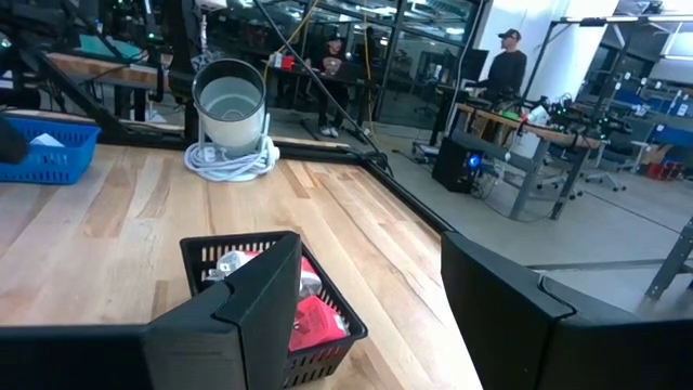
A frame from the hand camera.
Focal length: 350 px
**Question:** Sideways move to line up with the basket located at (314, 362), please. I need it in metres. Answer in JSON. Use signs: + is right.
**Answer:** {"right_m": -0.03}

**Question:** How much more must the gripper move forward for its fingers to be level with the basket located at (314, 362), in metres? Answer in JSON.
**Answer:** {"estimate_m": 0.10}

